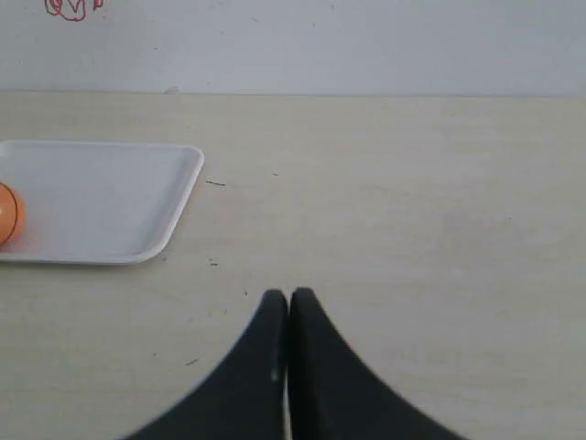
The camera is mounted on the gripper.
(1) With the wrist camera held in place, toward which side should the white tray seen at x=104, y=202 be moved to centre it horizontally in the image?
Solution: Right
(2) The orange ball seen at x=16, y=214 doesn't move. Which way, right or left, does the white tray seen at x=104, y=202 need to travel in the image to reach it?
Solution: Left
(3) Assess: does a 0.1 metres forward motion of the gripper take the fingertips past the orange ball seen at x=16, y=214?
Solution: No
